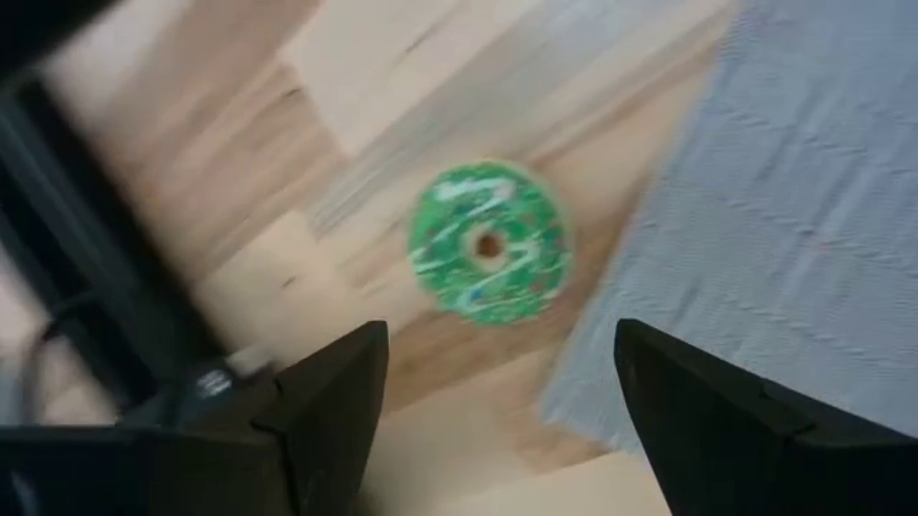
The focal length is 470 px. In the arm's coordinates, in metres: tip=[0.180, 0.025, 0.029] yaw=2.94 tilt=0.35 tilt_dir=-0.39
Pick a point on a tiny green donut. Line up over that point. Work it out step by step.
Tiny green donut: pixel (489, 237)
Spot straight below the gripper: (533, 297)
Error right in the image: about -0.014 m
Error up in the image: about 0.017 m
Image right, in the arm's axes = (cos(yaw), sin(yaw)) = (cos(2.94), sin(2.94)) = (-0.980, 0.200)
Image up, in the arm's axes = (-sin(yaw), cos(yaw)) = (-0.200, -0.980)
Move = error right * image right + error up * image up = -0.014 * (-0.980, 0.200) + 0.017 * (-0.200, -0.980) = (0.010, -0.019) m
New position = tip + move = (0.180, 0.025) + (0.010, -0.019) = (0.190, 0.006) m
Length of the move = sqrt(0.010^2 + (-0.019)^2) = 0.021 m
Lined up already (within 0.02 m)? 0.021 >= 0.02, so no
